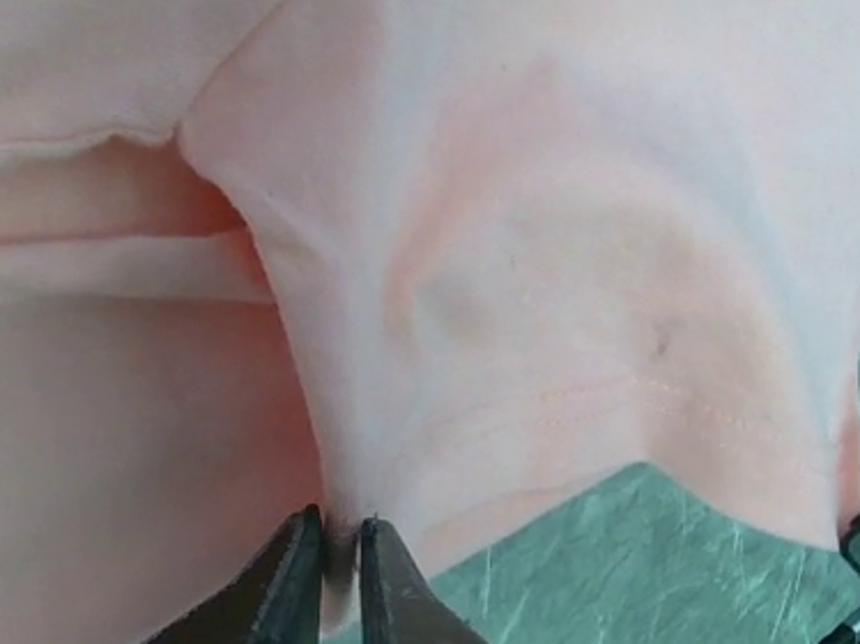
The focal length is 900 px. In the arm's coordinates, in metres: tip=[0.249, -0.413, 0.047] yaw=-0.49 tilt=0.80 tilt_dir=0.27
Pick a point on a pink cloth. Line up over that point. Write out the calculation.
Pink cloth: pixel (106, 217)
Spot straight below the gripper: (261, 482)
Gap right in the picture: about -0.025 m
Gap up in the picture: about 0.050 m
Picture right, in the arm's axes = (cos(yaw), sin(yaw)) = (cos(-0.49), sin(-0.49)) = (0.882, -0.471)
Picture up, in the arm's axes = (-sin(yaw), cos(yaw)) = (0.471, 0.882)
Move = gap right * picture right + gap up * picture up = -0.025 * (0.882, -0.471) + 0.050 * (0.471, 0.882) = (0.002, 0.056) m
Goal = tip + move = (0.249, -0.413) + (0.002, 0.056) = (0.251, -0.357) m
Distance to move = sqrt(0.002^2 + 0.056^2) = 0.056 m
Already lined up (within 0.02 m)? 0.056 >= 0.02, so no
